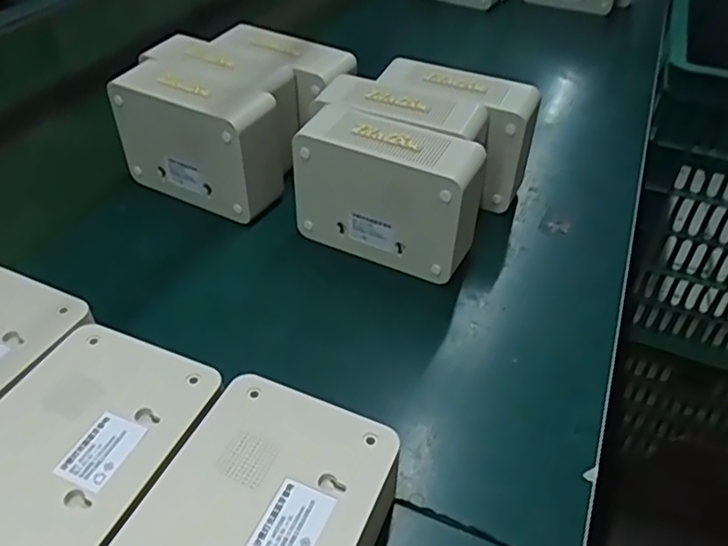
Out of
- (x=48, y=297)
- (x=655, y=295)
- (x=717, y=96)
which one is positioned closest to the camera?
(x=48, y=297)

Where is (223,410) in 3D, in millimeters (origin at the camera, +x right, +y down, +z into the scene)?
(-77, 75, 342)

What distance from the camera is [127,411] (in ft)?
1.118

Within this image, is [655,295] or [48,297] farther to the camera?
[655,295]

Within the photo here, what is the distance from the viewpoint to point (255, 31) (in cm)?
59.6

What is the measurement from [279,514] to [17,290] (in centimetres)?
23.4

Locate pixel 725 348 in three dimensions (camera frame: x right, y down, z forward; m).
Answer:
(0.502, 0.105, 0.870)

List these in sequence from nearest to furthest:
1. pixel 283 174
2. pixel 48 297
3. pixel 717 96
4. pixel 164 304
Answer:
pixel 48 297
pixel 164 304
pixel 283 174
pixel 717 96

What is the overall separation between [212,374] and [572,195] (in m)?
0.385

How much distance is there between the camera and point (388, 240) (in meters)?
0.494

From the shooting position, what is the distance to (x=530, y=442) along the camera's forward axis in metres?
0.403

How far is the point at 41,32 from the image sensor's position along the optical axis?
984 millimetres

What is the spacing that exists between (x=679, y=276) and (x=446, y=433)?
56.4 centimetres

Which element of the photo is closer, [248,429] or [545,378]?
[248,429]

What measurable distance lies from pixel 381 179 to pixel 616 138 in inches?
13.83

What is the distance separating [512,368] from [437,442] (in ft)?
0.270

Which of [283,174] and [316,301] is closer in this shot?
[316,301]

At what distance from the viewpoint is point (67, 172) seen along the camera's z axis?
94.1 cm

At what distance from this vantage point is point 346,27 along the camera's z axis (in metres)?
1.136

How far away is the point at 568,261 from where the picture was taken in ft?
1.732

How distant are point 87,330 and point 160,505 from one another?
131 mm

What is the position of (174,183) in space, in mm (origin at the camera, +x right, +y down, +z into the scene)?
(-168, -80, 558)

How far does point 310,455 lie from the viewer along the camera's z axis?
323 mm
